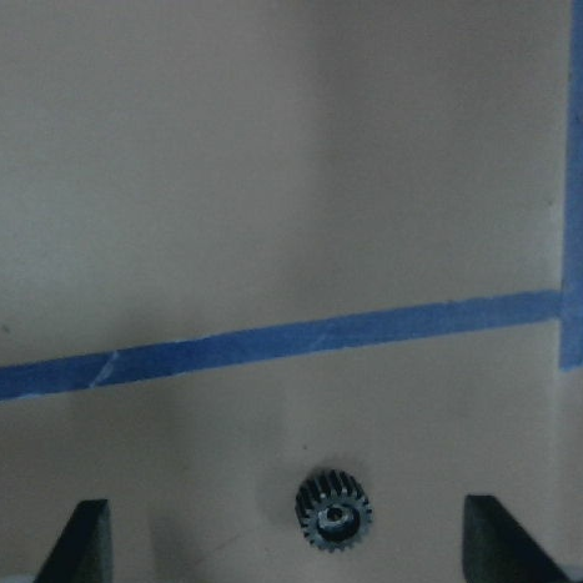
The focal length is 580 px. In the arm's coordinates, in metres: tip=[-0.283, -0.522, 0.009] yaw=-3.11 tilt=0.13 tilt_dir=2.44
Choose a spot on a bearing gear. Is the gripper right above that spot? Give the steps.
Bearing gear: at (333, 511)
Spot straight below the gripper: (273, 479)
Error right in the image: about 0.019 m
Error up in the image: about -0.012 m
Image right, in the arm's axes = (cos(yaw), sin(yaw)) = (cos(-3.11), sin(-3.11)) = (-1.000, -0.032)
Image up, in the arm's axes = (-sin(yaw), cos(yaw)) = (0.032, -1.000)
Move = error right * image right + error up * image up = 0.019 * (-1.000, -0.032) + (-0.012) * (0.032, -1.000) = (-0.019, 0.011) m
Goal = tip + move = (-0.283, -0.522) + (-0.019, 0.011) = (-0.302, -0.511) m
Length of the move = sqrt((-0.019)^2 + 0.011^2) = 0.022 m
Lined up (within 0.02 m)? 0.022 >= 0.02, so no
